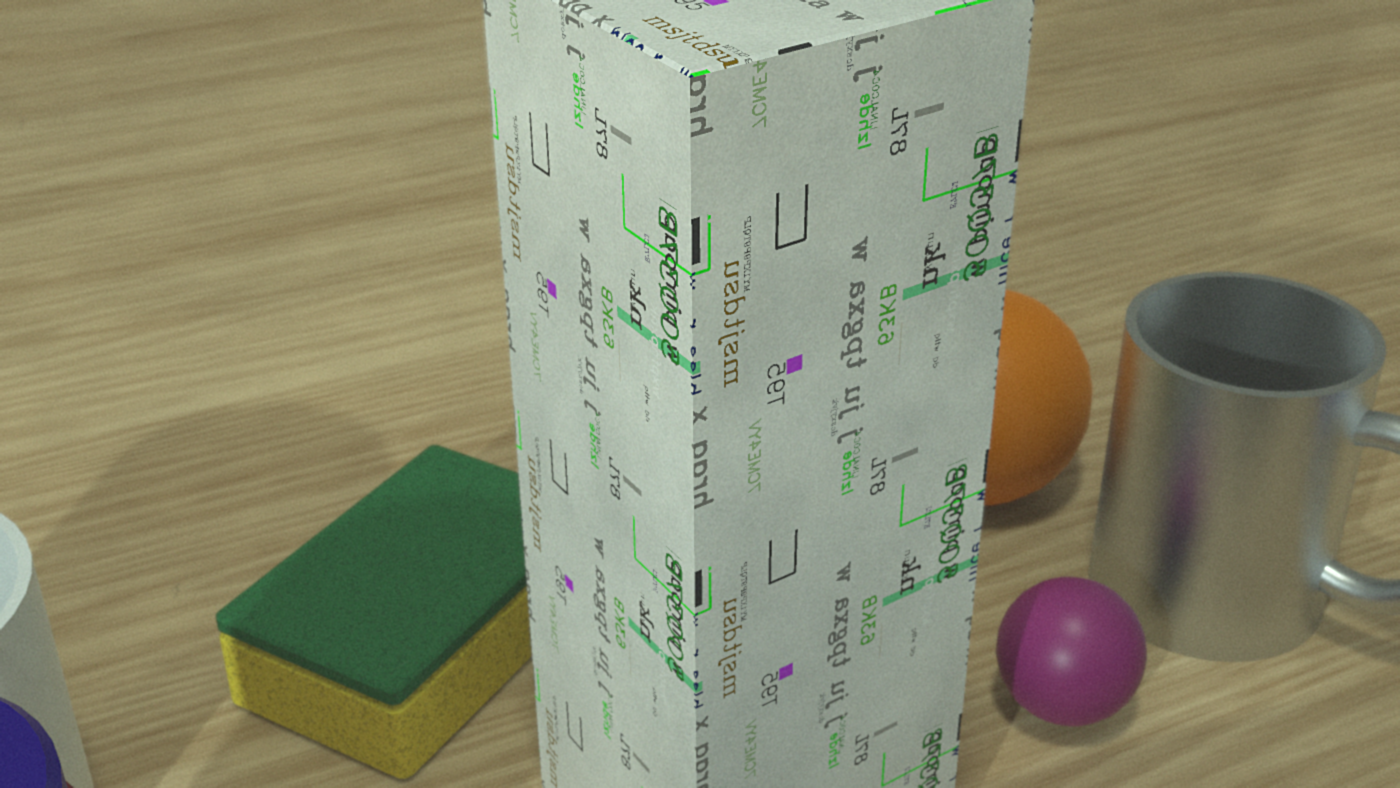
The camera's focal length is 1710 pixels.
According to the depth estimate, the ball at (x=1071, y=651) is 17.3 in from the camera.
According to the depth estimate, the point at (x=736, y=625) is 13.4 in from the camera.
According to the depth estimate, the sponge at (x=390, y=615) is 17.9 in from the camera.
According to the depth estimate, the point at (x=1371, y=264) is 27.1 in from the camera.
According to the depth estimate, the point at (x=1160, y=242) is 27.8 in from the camera.
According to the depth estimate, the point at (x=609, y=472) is 13.6 in from the camera.
